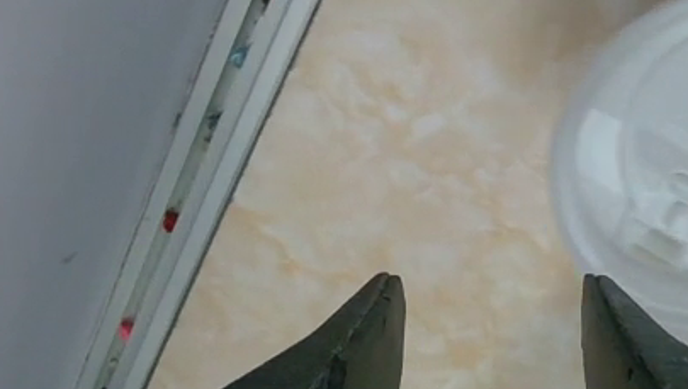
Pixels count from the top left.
Input: Which one is more distant from the lens: the spot at (391, 153) or the spot at (617, 136)? Reply in plain English.
Output: The spot at (391, 153) is the farther one.
Input: Am I right that the spot at (682, 85) is closer to the camera than the spot at (607, 39), or not?
Output: yes
Input: Measure how far the spot at (374, 214) and the spot at (391, 153) are from each other. Answer in cm. Reply in plain English.
Output: I'd say 2.7 centimetres.
Input: I need to know which is nearer the camera, the spot at (468, 343) or the spot at (118, 180). Reply in plain English.
Output: The spot at (468, 343) is closest.
Input: I'm checking: the spot at (374, 214) further than 40 centimetres from the camera?
Output: no
Input: Roughly how far is the spot at (607, 39) from the spot at (617, 136) in the actual scene (cm)? Reply in plain English.
Output: My estimate is 5.5 centimetres.
